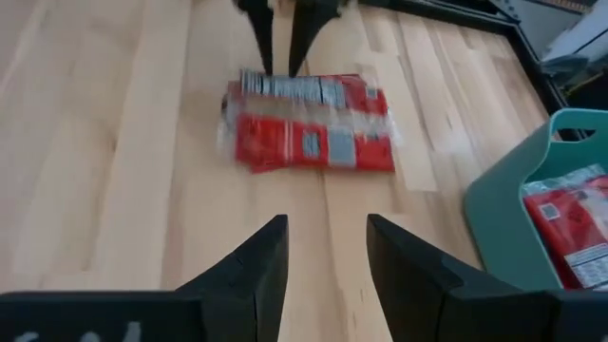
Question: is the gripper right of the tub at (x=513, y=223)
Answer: Nope

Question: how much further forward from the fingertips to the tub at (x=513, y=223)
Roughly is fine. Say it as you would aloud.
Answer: Fourteen centimetres

